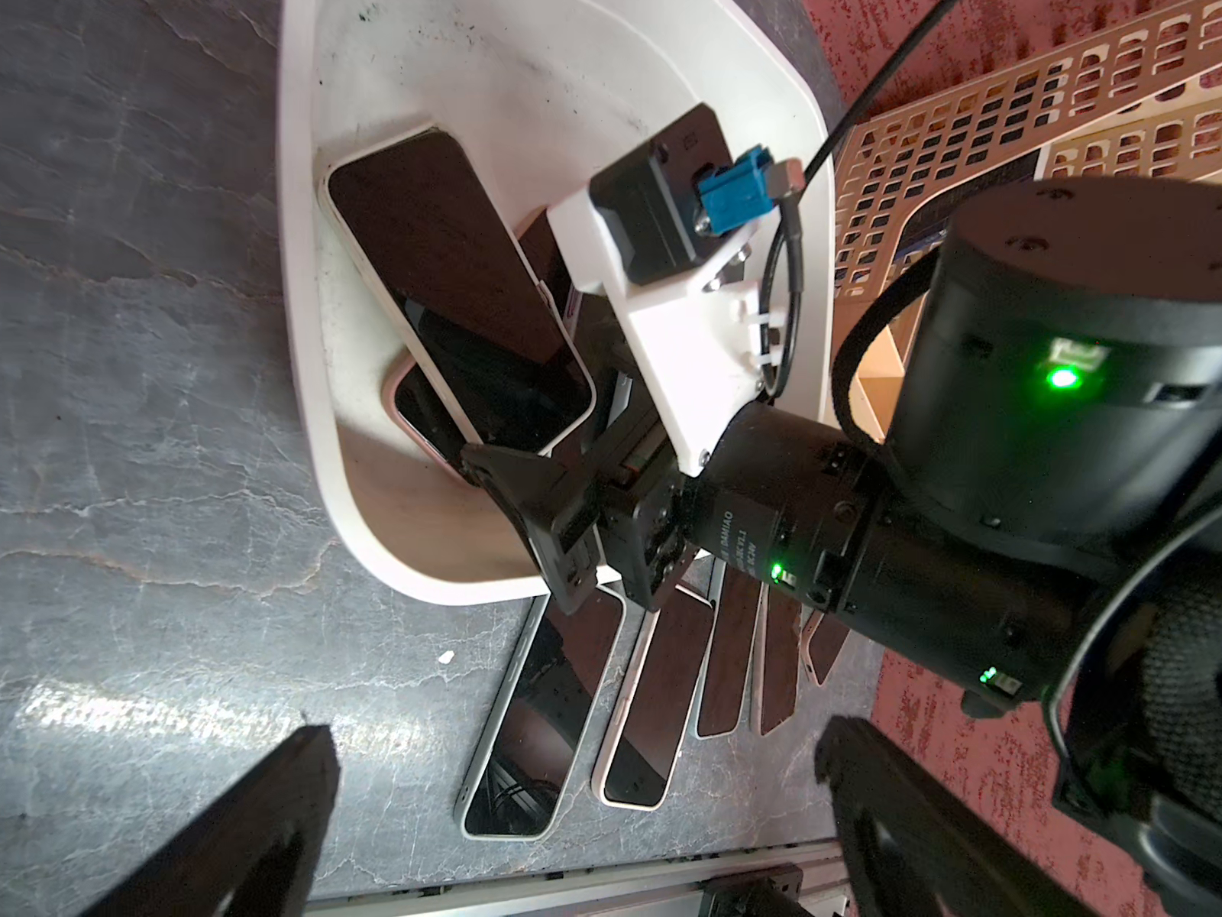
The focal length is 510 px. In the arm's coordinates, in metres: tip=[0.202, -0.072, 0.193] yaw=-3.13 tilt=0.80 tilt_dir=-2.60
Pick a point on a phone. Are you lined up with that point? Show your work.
Phone: at (528, 746)
Where the gripper would land if lowered straight down: (313, 543)
Offset right in the image ≈ 0.112 m
Offset up in the image ≈ -0.138 m
Image right, in the arm's axes = (cos(yaw), sin(yaw)) = (cos(-3.13), sin(-3.13)) = (-1.000, -0.012)
Image up, in the arm's axes = (-sin(yaw), cos(yaw)) = (0.012, -1.000)
Move = offset right × image right + offset up × image up = 0.112 × (-1.000, -0.012) + (-0.138) × (0.012, -1.000) = (-0.114, 0.137) m
Target = tip + move = (0.202, -0.072) + (-0.114, 0.137) = (0.088, 0.065) m
Distance to move = √((-0.114)² + 0.137²) = 0.178 m
Lined up (within 0.02 m)? 0.178 ≥ 0.02, so no
